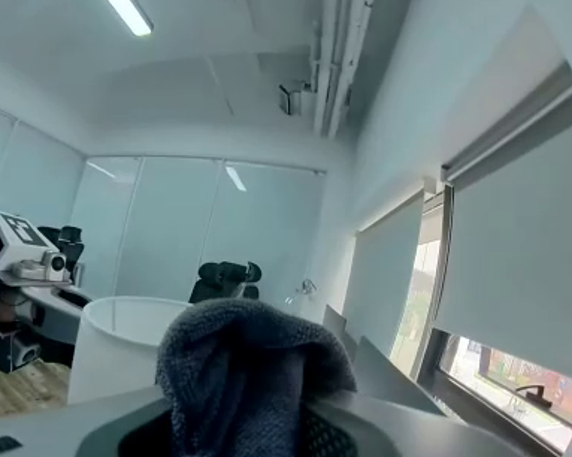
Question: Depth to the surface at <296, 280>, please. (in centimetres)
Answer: I'd say 242 centimetres.

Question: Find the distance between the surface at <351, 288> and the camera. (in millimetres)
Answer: I'd estimate 2060 millimetres.

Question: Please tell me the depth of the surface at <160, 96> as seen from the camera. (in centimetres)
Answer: About 291 centimetres.

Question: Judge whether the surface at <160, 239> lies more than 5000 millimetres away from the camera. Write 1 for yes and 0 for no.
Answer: 0

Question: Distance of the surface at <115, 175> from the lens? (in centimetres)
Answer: I'd estimate 276 centimetres.

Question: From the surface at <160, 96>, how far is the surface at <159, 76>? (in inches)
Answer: They're about 16 inches apart.

